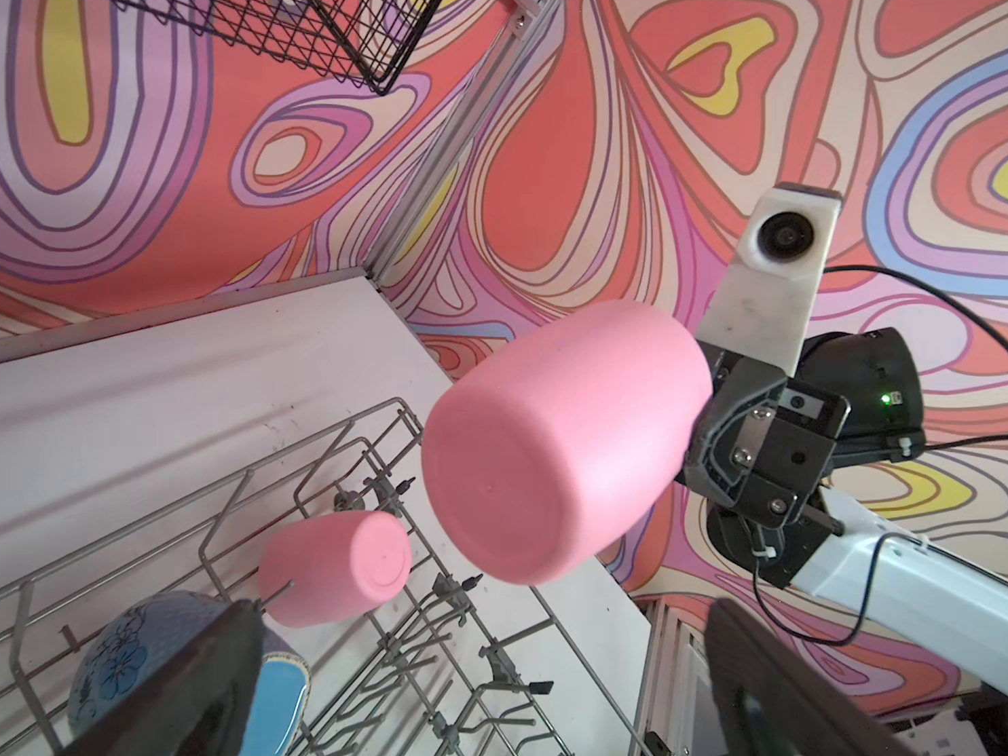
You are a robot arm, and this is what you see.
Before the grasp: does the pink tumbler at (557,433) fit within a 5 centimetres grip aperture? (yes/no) no
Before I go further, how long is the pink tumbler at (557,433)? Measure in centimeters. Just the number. 11.7
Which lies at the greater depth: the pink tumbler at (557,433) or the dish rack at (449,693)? dish rack
